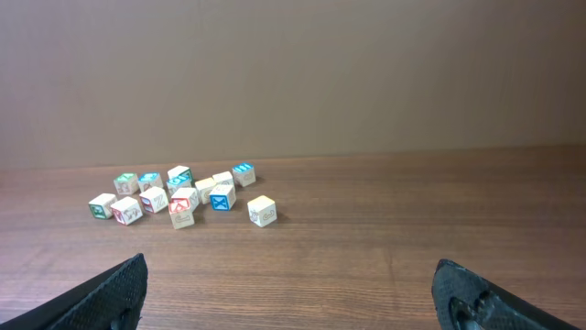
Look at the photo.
the surface at (296, 84) distance from the surface at (269, 43):
89 mm
the surface at (263, 271) depth value:
343 mm
the surface at (19, 76) camera distance:
618 mm
the surface at (583, 127) z distance from camera:
554 mm
distance the surface at (19, 76) to the surface at (583, 127):
1127 mm
the surface at (326, 220) to the surface at (263, 271) dist:
121 mm
